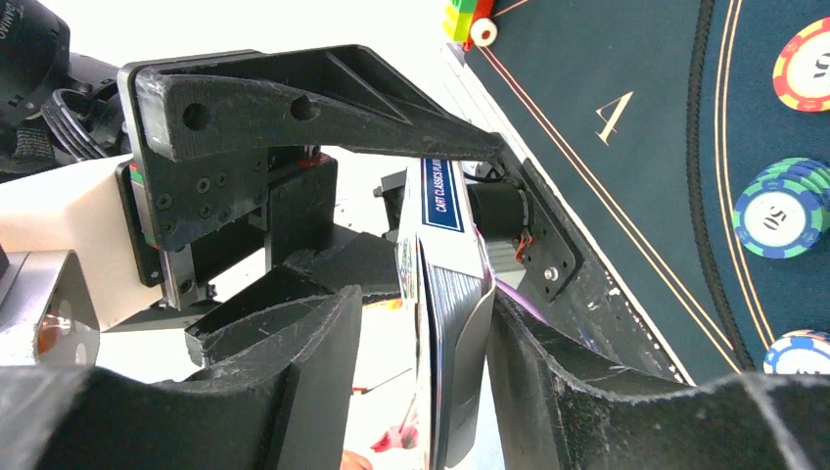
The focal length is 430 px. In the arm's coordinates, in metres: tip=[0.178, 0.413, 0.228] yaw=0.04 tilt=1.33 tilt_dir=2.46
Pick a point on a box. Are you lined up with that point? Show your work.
Box: at (442, 196)
Going straight down, the gripper lands at: (806, 276)
Gap right in the picture ≈ 0.010 m, ignoring height (the point only appears left of the landing spot because of the viewpoint)
Gap up in the picture ≈ 0.042 m
Picture right, in the arm's axes = (cos(yaw), sin(yaw)) = (cos(0.04), sin(0.04)) = (0.999, 0.040)
Picture up, in the arm's axes = (-sin(yaw), cos(yaw)) = (-0.040, 0.999)
Move = gap right × picture right + gap up × picture up = 0.010 × (0.999, 0.040) + 0.042 × (-0.040, 0.999) = (0.008, 0.042) m
New position = tip + move = (0.178, 0.413) + (0.008, 0.042) = (0.186, 0.455) m
Length of the move = √(0.008² + 0.042²) = 0.043 m
Lined up (within 0.02 m)? 0.043 ≥ 0.02, so no
